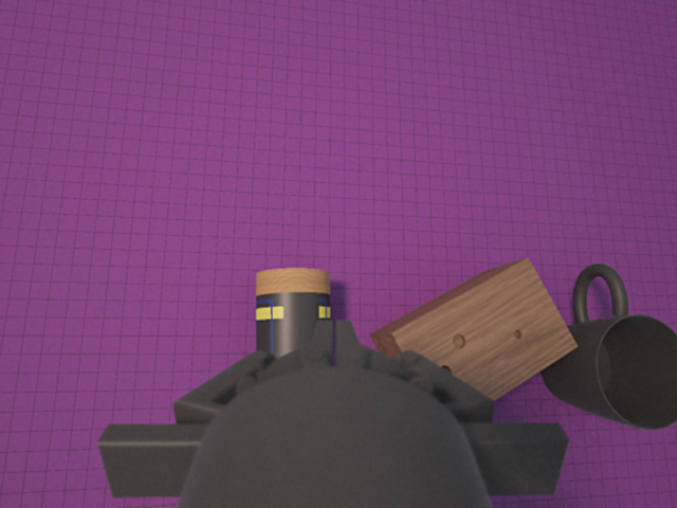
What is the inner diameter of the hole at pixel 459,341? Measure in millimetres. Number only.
9
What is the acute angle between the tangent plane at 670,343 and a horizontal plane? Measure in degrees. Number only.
89
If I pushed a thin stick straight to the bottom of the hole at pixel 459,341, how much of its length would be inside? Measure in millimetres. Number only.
4
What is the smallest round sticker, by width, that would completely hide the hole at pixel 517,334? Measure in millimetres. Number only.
6
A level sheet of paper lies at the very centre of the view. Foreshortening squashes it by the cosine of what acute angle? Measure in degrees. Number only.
15
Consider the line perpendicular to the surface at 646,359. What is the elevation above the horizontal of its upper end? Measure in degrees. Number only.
5
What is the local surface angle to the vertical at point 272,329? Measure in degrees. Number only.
53
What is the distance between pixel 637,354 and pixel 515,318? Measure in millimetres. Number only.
123
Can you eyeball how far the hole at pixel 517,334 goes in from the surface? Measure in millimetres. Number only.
4
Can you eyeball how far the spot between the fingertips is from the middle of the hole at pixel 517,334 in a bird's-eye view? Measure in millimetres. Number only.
141
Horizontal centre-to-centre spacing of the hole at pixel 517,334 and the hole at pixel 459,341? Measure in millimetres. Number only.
41
